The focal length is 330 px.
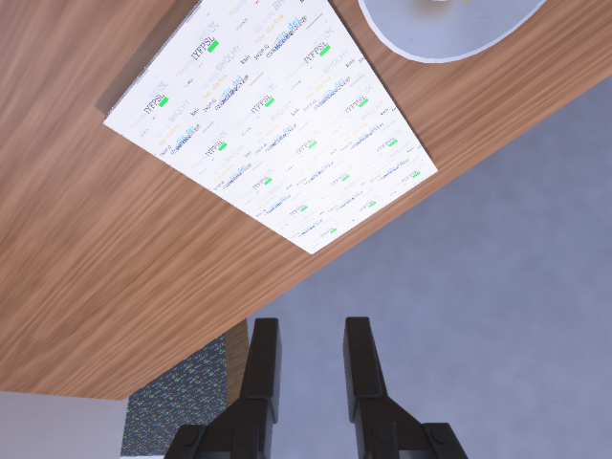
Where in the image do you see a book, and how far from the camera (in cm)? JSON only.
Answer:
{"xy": [274, 117], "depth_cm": 24.6}

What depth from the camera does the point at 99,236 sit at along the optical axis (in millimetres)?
313

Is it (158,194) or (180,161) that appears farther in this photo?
(158,194)

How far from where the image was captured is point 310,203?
0.319 m

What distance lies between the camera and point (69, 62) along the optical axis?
0.205 meters

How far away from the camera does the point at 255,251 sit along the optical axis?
0.374m

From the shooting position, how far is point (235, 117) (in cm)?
24.0

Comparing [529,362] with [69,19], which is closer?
[69,19]

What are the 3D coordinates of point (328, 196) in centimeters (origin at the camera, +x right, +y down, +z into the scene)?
(2.2, -3.2, 31.7)

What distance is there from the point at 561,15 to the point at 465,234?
0.489 m

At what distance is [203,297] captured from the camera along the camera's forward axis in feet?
1.379

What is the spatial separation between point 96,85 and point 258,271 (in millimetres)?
249

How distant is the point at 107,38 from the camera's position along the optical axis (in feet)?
0.657

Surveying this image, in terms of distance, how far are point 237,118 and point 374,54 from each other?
0.110m

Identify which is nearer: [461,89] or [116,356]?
[461,89]

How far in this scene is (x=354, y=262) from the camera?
841 millimetres

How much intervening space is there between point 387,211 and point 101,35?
11.44 inches

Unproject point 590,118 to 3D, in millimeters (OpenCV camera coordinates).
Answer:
(535, -210, 618)
